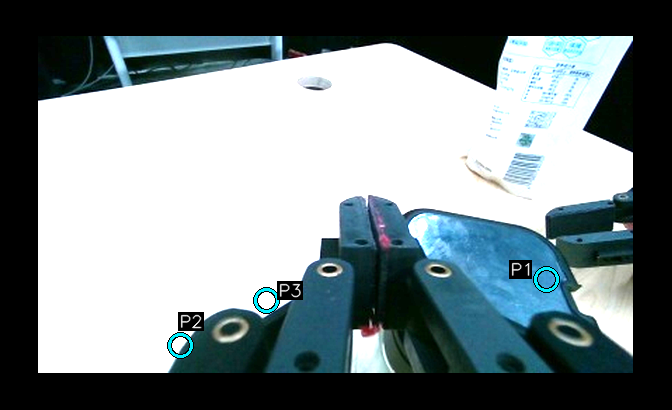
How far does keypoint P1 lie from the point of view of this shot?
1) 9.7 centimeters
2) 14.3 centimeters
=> 1)
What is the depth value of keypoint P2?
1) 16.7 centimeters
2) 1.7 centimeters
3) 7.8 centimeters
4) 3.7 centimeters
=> 1)
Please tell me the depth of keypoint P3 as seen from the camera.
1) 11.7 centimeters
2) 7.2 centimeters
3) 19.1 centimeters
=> 3)
